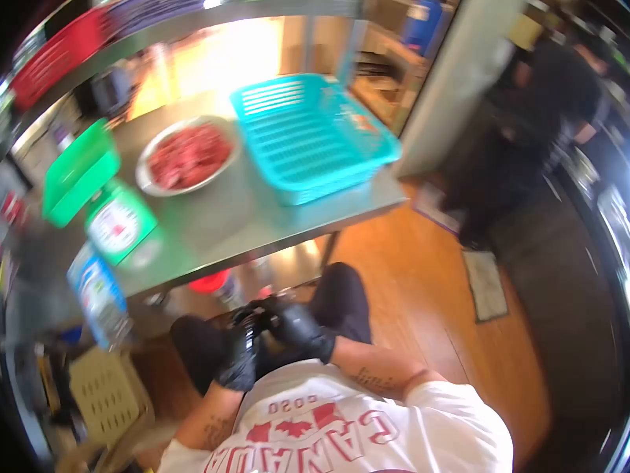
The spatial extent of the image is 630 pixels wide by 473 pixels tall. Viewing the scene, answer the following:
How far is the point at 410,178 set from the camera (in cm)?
149.8

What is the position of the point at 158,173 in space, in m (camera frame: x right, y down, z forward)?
(-0.296, -0.117, 0.375)

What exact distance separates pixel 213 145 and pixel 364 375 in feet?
1.69

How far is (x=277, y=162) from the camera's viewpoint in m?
0.50

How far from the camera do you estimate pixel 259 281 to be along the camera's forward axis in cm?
113.9

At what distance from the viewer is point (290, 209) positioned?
481mm

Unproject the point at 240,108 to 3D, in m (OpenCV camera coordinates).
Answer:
(-0.189, -0.313, 0.518)

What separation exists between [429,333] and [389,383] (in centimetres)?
92.4

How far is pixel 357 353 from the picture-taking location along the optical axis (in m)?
0.38

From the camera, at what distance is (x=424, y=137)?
1.22m

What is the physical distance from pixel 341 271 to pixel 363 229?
2.378 ft

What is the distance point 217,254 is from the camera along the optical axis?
18.40 inches

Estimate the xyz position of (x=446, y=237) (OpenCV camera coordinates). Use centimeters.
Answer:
(85.8, 0.7, 141.9)

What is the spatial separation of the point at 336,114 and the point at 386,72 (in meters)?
2.05

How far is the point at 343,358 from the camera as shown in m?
0.38

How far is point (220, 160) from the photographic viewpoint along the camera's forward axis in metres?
0.42
